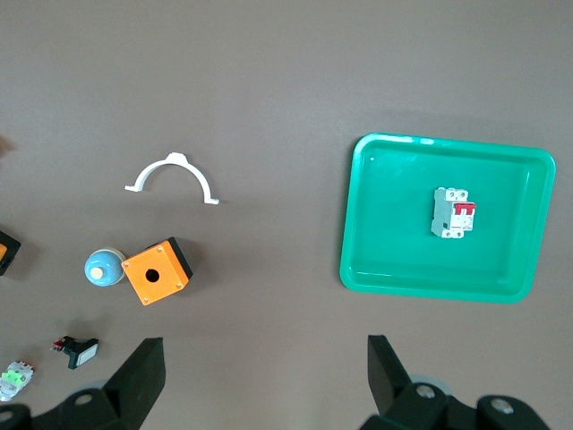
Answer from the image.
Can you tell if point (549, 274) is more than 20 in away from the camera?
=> Yes.
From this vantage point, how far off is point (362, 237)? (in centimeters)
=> 59.7 cm.
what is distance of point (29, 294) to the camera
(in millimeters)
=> 602 mm.
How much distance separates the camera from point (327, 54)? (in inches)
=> 21.6 in.
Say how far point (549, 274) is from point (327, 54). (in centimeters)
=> 54.6 cm.
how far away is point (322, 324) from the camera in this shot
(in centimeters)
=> 62.1 cm.
